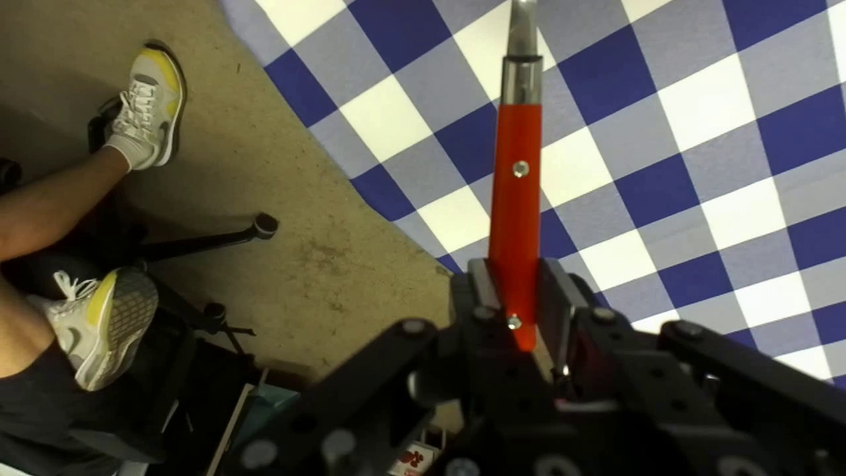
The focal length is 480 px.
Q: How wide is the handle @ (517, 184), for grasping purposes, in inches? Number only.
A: 0.6
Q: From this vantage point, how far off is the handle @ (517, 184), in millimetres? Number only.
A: 155
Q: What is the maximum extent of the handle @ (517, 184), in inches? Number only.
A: 2.7
